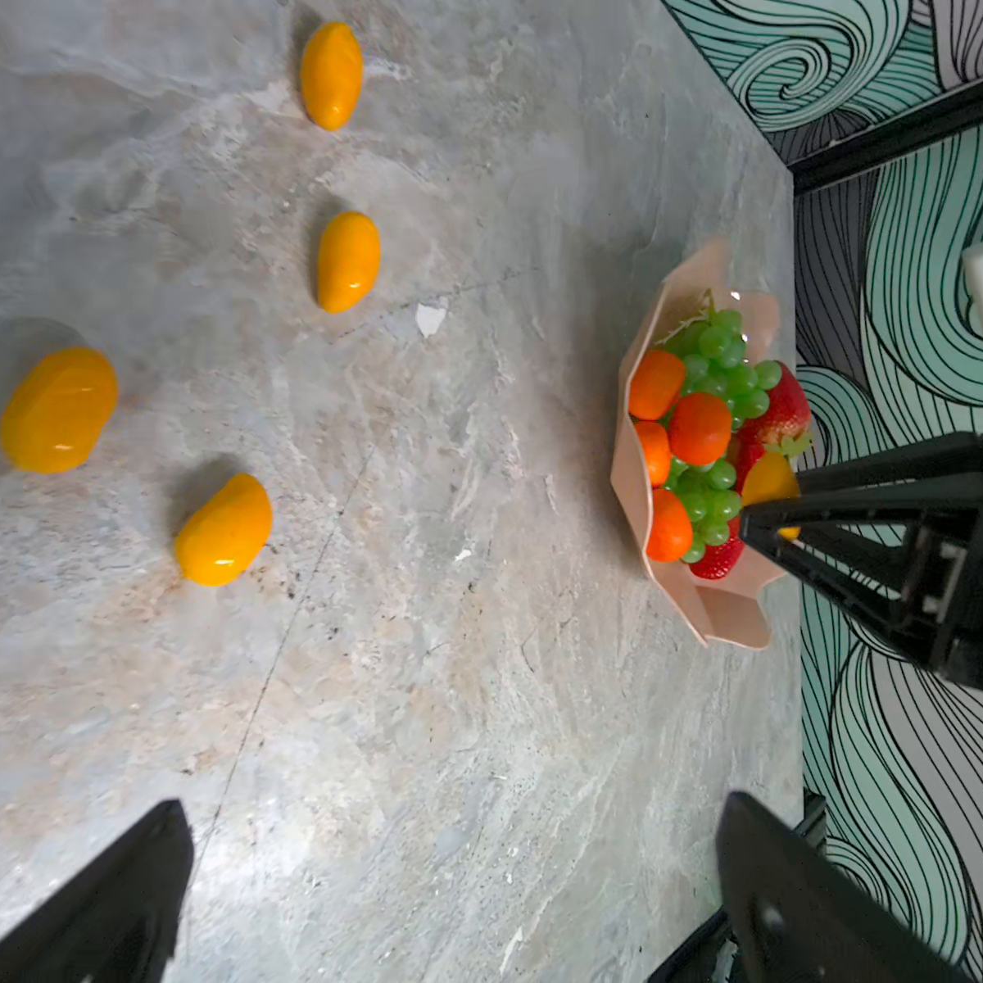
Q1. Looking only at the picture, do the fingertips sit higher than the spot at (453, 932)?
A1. yes

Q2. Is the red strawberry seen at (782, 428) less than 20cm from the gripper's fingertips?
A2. no

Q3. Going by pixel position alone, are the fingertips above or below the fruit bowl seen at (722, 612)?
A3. below

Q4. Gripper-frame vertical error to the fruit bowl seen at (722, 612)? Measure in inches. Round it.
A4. down by 5

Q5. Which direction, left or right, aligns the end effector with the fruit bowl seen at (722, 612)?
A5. right

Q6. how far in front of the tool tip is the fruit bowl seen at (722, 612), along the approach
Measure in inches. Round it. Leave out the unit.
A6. 9

